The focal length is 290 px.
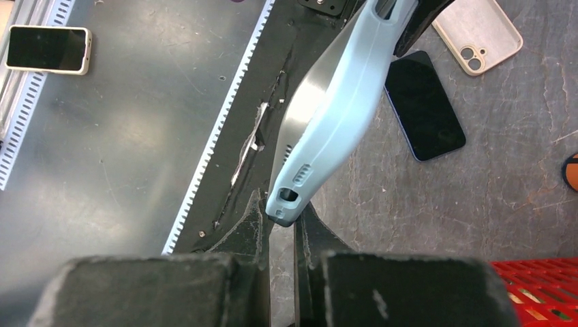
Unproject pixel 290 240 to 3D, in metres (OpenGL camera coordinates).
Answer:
(0.001, -0.023, -0.087)

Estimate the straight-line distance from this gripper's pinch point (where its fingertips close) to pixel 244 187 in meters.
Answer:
0.312

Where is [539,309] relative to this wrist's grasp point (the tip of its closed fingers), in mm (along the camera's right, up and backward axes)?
(200, -97, -80)

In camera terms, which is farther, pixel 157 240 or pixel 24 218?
pixel 24 218

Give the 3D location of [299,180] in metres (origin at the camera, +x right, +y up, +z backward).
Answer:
(0.003, -0.005, -0.085)

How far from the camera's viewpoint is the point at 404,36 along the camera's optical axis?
14.4 centimetres

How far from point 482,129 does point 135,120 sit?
527 mm

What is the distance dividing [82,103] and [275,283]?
0.585m

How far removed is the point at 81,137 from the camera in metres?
0.509

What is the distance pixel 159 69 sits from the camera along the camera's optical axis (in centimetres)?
48.3

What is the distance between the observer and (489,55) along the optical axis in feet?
1.280

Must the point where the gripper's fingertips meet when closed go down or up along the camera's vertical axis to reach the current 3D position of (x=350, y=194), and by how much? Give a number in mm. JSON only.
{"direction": "down", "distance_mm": 26}

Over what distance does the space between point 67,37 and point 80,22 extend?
3.5 centimetres

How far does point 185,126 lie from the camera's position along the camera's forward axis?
0.473 meters

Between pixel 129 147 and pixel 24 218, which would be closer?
pixel 129 147

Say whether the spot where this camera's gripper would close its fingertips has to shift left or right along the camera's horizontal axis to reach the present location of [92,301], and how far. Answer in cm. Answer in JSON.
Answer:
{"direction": "left", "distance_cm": 1.9}

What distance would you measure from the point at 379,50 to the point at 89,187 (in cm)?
57.1

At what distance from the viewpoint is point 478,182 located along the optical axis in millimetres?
393

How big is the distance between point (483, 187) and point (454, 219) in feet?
0.187

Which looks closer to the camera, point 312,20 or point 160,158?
point 312,20

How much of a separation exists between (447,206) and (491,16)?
0.862 feet

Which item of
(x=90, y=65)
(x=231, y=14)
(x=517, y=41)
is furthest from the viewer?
(x=90, y=65)

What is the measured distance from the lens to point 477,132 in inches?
15.54

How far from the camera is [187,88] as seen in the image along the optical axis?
47.3cm

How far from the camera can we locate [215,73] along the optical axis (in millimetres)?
464

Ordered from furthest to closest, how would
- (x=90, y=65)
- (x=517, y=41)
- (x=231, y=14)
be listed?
(x=90, y=65)
(x=231, y=14)
(x=517, y=41)

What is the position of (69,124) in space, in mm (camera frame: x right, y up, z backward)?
(-385, 71, -514)
